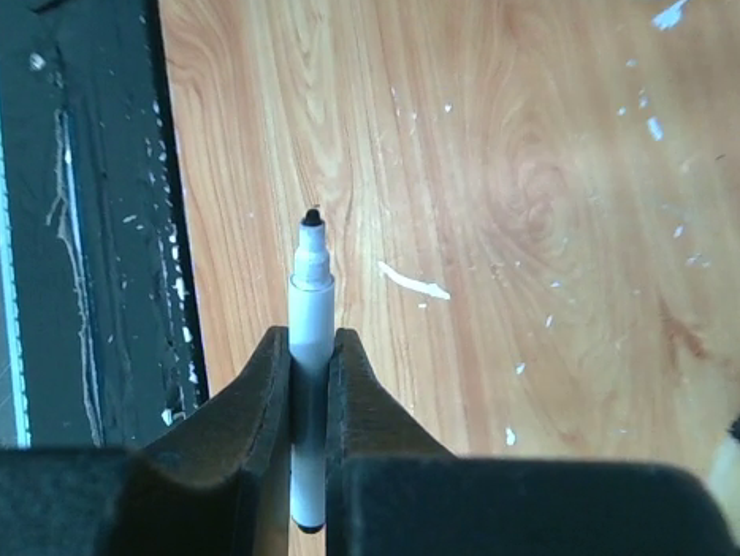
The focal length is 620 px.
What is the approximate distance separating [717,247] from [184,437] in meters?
0.20

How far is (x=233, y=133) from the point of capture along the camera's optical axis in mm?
296

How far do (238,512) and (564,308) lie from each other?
0.20 m

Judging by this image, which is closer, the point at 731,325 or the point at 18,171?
the point at 731,325

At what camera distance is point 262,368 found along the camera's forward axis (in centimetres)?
11.3

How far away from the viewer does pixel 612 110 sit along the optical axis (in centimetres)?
23.1

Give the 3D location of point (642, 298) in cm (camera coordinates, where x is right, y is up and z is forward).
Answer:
(9.7, -0.7, 22.4)

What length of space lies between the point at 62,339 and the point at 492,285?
0.769 ft

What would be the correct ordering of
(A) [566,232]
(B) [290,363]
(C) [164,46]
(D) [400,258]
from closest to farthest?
1. (B) [290,363]
2. (A) [566,232]
3. (D) [400,258]
4. (C) [164,46]

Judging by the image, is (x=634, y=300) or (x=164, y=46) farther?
(x=164, y=46)

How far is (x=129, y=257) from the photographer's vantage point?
1.043 feet

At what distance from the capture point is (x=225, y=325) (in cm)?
29.2

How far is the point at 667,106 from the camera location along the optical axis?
0.22 metres

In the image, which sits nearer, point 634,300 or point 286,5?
point 634,300

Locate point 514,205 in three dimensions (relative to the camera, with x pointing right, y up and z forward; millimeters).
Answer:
(56, 29, 243)

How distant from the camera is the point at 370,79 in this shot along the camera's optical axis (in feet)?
0.89

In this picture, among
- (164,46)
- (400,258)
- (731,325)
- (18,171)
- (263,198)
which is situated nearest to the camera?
(731,325)

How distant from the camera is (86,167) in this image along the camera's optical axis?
331mm

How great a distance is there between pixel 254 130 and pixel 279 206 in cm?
4.1

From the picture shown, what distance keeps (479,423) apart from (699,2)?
174 mm

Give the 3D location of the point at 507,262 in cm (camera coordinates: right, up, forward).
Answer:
(5.3, 0.6, 24.3)

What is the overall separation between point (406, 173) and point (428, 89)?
0.04 metres

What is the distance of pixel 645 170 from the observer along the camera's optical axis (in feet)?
0.74
